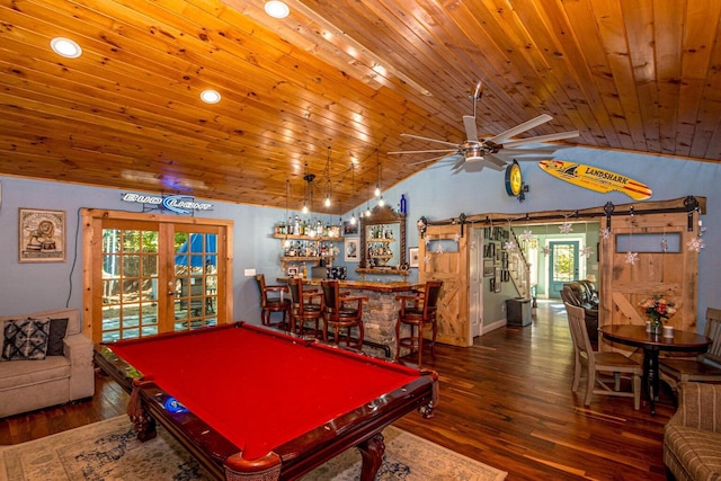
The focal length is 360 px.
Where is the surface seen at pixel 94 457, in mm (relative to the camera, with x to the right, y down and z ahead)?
(-2100, 1714, 2822)

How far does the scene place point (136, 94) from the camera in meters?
3.36

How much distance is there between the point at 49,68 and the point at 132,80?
573 mm

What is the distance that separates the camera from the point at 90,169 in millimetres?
4500

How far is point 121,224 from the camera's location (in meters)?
5.28

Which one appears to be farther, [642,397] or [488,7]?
[642,397]

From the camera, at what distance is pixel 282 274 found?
23.6 feet

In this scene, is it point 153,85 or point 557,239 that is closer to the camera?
point 153,85

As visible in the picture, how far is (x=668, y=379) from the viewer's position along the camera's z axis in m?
3.80

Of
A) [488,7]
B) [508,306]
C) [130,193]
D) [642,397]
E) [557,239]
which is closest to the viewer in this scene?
[488,7]

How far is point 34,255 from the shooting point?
445 centimetres

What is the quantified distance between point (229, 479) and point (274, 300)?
222 inches

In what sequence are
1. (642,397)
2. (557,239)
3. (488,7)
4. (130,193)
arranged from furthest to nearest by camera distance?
1. (557,239)
2. (130,193)
3. (642,397)
4. (488,7)

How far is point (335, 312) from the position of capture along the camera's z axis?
4957 millimetres

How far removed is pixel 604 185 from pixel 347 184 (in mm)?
4011

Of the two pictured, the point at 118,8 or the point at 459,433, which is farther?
the point at 459,433

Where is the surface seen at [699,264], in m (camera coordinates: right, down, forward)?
(4.02, 0.28, 4.25)

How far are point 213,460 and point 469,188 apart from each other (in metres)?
5.76

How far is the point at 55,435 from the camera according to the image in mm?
3137

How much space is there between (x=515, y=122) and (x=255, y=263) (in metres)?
4.93

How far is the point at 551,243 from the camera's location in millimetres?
12484

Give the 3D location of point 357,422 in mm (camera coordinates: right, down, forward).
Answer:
(-13, 818, 1605)

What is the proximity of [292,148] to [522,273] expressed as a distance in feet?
22.9
